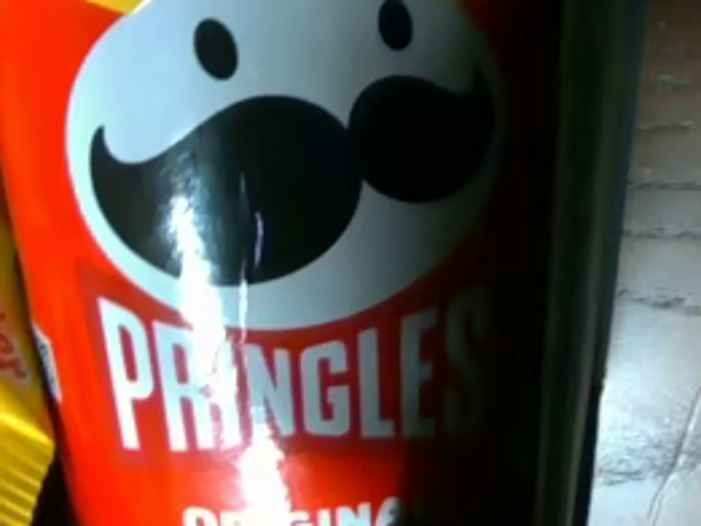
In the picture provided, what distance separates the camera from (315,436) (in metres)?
0.100

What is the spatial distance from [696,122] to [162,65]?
0.263ft

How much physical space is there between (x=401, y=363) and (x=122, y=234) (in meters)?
0.033

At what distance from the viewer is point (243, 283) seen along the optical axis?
0.094m

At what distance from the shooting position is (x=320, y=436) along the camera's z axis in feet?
0.328

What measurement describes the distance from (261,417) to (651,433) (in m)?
0.082

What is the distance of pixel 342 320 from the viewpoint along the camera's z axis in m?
0.095

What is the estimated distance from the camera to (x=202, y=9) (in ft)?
0.277

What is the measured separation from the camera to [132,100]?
0.089 meters

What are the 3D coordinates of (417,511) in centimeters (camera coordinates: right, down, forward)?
(0.8, 3.0, 10.5)

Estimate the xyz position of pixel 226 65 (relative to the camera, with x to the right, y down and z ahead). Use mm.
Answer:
(-12, -19, 86)

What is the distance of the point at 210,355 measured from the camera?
98mm

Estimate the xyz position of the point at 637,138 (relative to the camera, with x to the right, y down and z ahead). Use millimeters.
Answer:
(44, -19, 129)

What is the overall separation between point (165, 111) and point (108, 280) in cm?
2.1

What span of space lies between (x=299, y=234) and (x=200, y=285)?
0.012 meters

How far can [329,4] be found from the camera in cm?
8.4

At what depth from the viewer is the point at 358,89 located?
0.087 m
